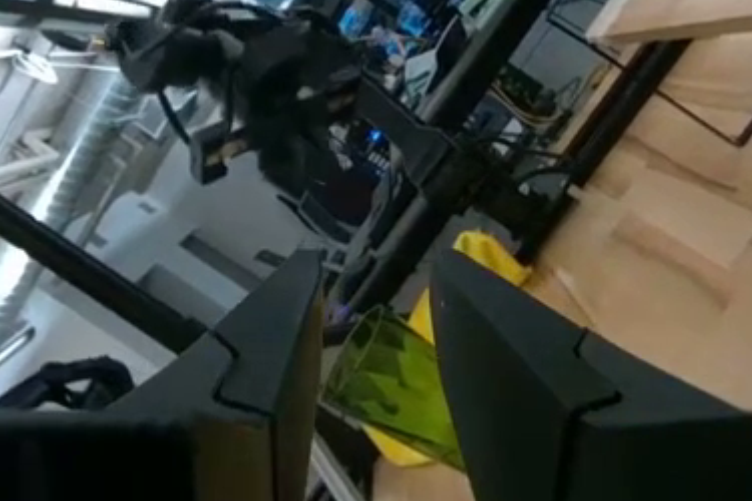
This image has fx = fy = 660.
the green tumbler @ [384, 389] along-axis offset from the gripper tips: 30.2 centimeters
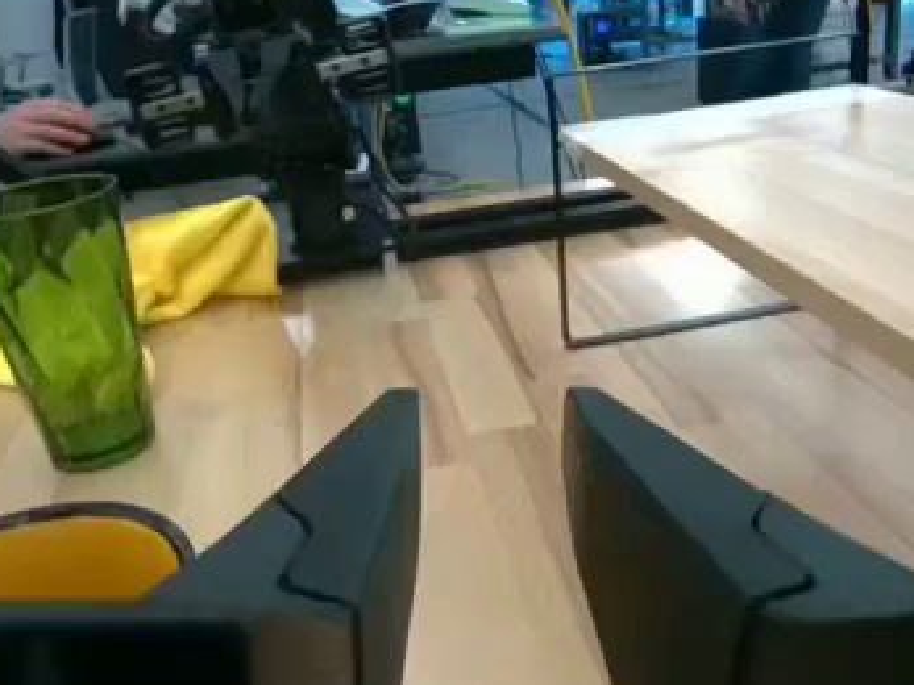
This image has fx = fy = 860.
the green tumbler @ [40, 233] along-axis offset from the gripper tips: 32.8 centimeters
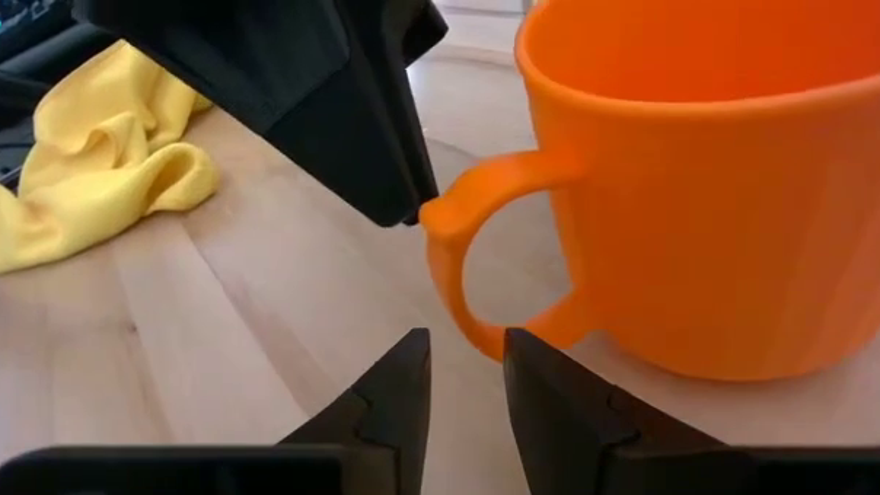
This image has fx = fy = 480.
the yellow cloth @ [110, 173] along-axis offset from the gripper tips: 24.1 centimeters
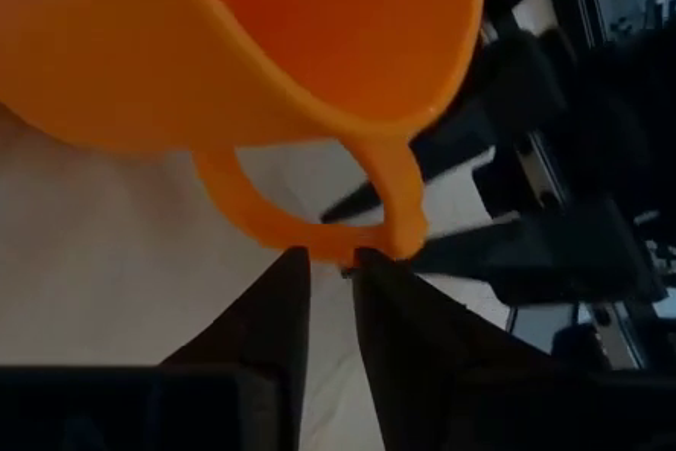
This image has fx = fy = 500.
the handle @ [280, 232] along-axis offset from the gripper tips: 2.3 centimeters
